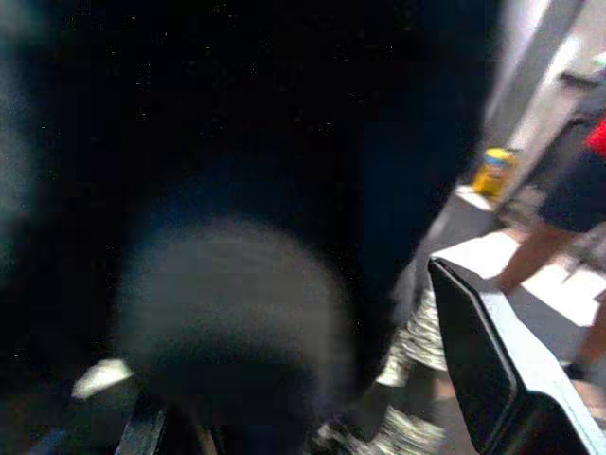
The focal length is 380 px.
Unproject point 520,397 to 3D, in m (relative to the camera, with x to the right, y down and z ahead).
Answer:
(0.038, 0.031, 0.066)

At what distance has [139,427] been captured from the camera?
0.227 ft

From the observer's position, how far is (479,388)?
74mm

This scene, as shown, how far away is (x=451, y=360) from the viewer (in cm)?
8.6

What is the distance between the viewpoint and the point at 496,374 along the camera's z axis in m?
0.071

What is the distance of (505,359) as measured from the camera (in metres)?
0.070

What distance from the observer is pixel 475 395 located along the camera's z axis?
7.5 centimetres

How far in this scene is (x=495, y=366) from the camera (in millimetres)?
71

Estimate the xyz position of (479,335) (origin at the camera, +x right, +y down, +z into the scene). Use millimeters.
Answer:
(36, 23, 77)

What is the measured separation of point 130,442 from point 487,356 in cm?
6.6

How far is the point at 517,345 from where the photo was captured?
0.234 ft

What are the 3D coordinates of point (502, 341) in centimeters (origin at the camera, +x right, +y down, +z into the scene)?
(3.9, 2.3, 7.3)

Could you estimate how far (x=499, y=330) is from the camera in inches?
2.94
